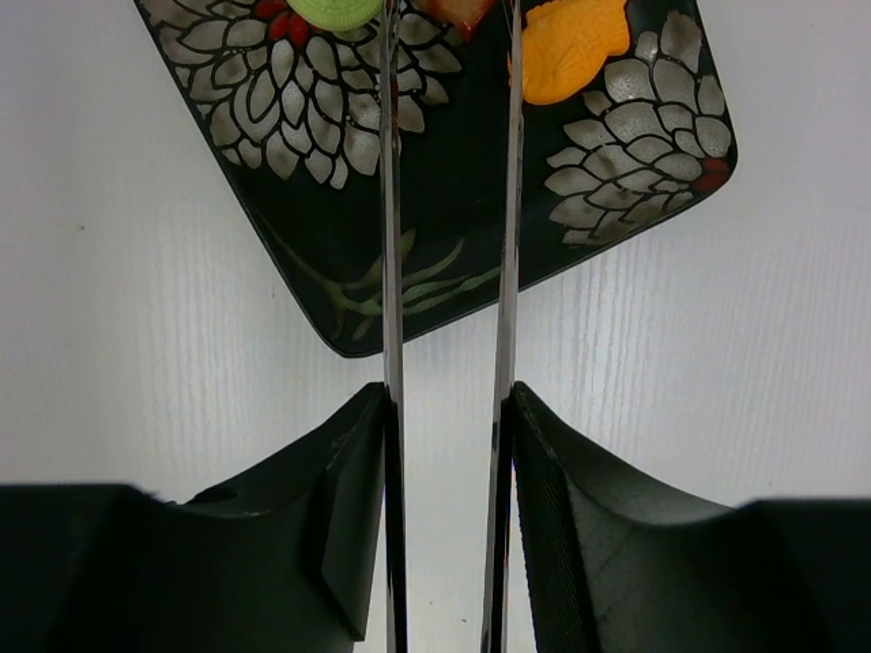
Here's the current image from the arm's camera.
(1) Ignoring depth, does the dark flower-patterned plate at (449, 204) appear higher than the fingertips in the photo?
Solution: Yes.
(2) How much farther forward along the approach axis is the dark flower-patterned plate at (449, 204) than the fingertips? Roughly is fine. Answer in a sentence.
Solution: Ignoring sideways offset, the dark flower-patterned plate at (449, 204) is ahead of the fingertips along the gripper's axis by 107 millimetres.
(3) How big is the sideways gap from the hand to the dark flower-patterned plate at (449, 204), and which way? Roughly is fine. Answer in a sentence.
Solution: Measured sideways from the fingers, the position of the dark flower-patterned plate at (449, 204) is 1 millimetre to the right.
